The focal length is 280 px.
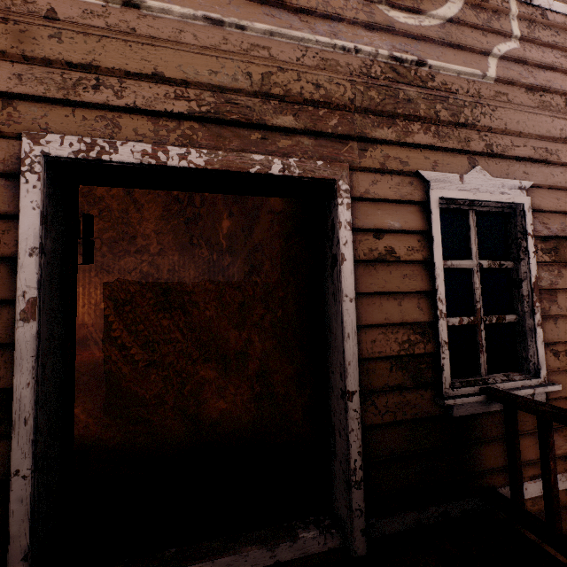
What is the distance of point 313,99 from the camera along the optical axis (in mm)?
1886

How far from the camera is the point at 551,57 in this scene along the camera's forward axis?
2.49 metres

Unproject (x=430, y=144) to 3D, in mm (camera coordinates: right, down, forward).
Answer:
(1081, -1022, 2090)

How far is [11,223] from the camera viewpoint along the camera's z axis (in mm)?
1438

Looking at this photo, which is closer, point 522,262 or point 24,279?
point 24,279

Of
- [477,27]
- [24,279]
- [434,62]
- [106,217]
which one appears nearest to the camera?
[24,279]

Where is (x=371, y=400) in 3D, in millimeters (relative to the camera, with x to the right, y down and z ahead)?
(574, 758, 1845)

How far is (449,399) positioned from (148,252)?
42.8 feet

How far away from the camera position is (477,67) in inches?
89.2

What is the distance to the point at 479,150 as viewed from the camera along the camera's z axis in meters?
2.20

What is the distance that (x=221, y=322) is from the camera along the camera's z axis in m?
4.07

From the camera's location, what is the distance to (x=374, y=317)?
188 centimetres

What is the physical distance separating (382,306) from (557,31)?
308 cm

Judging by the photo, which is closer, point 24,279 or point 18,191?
point 24,279

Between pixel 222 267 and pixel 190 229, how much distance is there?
432cm

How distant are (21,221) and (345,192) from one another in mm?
1701

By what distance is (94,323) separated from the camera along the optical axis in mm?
11930

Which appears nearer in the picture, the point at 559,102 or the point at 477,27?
the point at 477,27

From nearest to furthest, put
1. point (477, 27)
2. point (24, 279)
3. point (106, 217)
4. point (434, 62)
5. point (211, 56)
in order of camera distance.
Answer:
point (24, 279) → point (211, 56) → point (434, 62) → point (477, 27) → point (106, 217)

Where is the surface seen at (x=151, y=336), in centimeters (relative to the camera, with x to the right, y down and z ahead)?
(-177, 71, 380)

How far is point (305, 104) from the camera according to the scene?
1.89 m

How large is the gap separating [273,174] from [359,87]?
0.99m

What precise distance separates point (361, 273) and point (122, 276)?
508 inches
